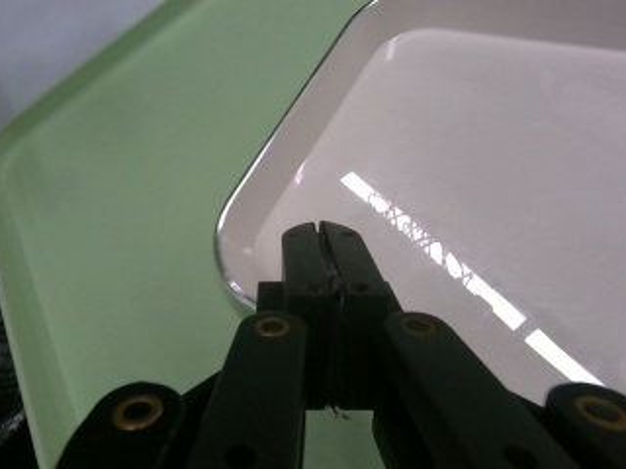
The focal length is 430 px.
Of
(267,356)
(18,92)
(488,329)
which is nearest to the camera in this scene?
(267,356)

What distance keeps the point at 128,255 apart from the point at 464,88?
0.157m

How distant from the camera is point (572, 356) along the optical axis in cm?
12.3

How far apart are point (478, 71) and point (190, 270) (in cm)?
14.1

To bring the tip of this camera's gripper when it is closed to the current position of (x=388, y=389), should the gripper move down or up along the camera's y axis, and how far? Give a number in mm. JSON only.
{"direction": "down", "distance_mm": 20}

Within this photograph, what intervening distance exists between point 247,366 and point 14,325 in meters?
0.159

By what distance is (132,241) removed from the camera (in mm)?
186

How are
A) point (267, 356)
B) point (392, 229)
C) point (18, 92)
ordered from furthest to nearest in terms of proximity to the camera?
point (18, 92)
point (392, 229)
point (267, 356)

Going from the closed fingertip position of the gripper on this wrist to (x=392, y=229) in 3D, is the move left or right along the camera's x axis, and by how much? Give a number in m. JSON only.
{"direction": "right", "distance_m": 0.028}

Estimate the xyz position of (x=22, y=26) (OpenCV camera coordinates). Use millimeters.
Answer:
(-220, -158, 304)

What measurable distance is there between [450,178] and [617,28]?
0.268 feet

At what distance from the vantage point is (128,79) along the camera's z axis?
23.8 cm

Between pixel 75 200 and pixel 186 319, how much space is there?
99 millimetres

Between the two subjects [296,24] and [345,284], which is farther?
[296,24]

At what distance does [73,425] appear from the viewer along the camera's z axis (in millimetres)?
154

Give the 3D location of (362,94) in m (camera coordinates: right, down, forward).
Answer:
(0.021, -0.060, 0.186)

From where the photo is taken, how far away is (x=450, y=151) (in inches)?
6.37

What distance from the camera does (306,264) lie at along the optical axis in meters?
0.090

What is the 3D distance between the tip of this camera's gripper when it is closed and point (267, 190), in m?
0.068

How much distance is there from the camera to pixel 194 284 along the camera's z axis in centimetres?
16.8

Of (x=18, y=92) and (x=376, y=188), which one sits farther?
(x=18, y=92)

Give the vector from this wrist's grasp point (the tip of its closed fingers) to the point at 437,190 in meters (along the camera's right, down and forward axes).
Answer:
(0.044, -0.022, 0.044)

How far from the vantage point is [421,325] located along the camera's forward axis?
74mm

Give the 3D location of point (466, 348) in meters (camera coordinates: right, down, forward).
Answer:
(0.024, 0.018, 0.067)

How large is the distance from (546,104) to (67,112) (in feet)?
0.804

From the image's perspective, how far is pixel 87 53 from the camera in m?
0.266

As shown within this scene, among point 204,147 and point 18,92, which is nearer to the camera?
point 204,147
